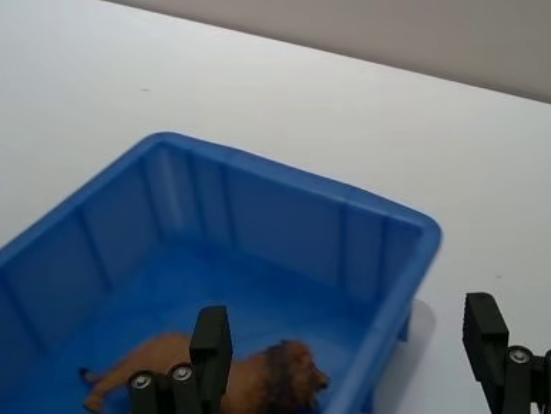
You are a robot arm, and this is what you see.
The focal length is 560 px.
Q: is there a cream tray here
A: nope
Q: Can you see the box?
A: yep
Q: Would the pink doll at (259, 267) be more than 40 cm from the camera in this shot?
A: No pink doll in view, so I can't say.
